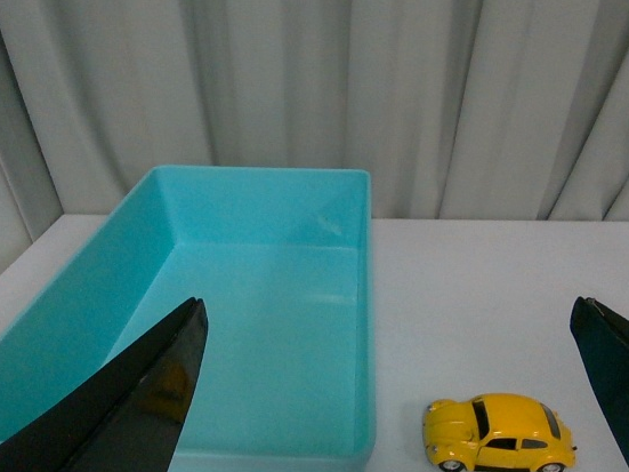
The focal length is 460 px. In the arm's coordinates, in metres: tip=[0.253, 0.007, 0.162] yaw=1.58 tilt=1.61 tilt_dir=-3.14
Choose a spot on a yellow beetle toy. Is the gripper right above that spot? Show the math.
Yellow beetle toy: at (501, 434)
Where the gripper would land: below the image
Gap right in the image ~ 0.104 m
Gap up in the image ~ 0.117 m
Image right, in the arm's axes = (cos(yaw), sin(yaw)) = (cos(1.58), sin(1.58)) = (-0.009, 1.000)
Image up, in the arm's axes = (-sin(yaw), cos(yaw)) = (-1.000, -0.009)
Move = gap right * image right + gap up * image up = 0.104 * (-0.009, 1.000) + 0.117 * (-1.000, -0.009) = (-0.118, 0.103) m
New position = tip + move = (0.253, 0.007) + (-0.118, 0.103) = (0.135, 0.110) m
Length of the move = sqrt((-0.118)**2 + 0.103**2) = 0.157 m
Lined up (within 0.02 m)? 0.157 >= 0.02, so no
